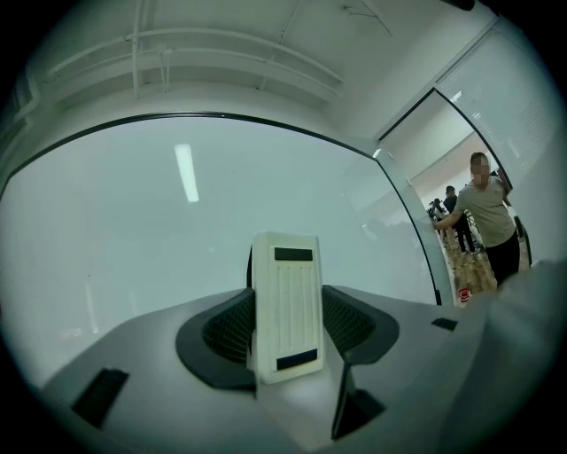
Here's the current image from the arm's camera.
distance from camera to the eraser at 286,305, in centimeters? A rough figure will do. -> Depth: 8 cm.
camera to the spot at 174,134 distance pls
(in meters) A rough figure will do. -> Its depth is about 0.13 m.
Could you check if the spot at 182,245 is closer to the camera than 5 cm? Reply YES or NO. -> NO
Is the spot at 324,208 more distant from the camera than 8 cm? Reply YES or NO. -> YES
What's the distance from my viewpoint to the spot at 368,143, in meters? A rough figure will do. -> That's 1.28 m.
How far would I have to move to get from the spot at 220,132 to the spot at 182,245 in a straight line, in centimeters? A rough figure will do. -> I get 17 cm.
